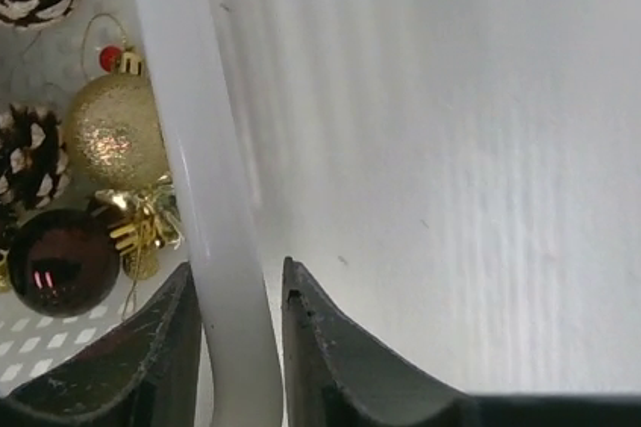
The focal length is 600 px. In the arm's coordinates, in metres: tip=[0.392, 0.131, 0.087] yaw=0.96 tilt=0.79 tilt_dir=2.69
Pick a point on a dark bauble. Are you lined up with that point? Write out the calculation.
Dark bauble: at (62, 262)
Spot straight below the gripper: (244, 274)
Offset right in the image: about -0.057 m
Offset up in the image: about -0.003 m
Image right, in the arm's axes = (cos(yaw), sin(yaw)) = (cos(0.96), sin(0.96)) = (0.574, 0.819)
Image up, in the arm's axes = (-sin(yaw), cos(yaw)) = (-0.819, 0.574)
Move = offset right * image right + offset up * image up = -0.057 * (0.574, 0.819) + (-0.003) * (-0.819, 0.574) = (-0.030, -0.048) m
New position = tip + move = (0.392, 0.131) + (-0.030, -0.048) = (0.362, 0.083) m
Distance to move = sqrt((-0.030)^2 + (-0.048)^2) = 0.057 m
Lined up (within 0.02 m)? 0.057 >= 0.02, so no
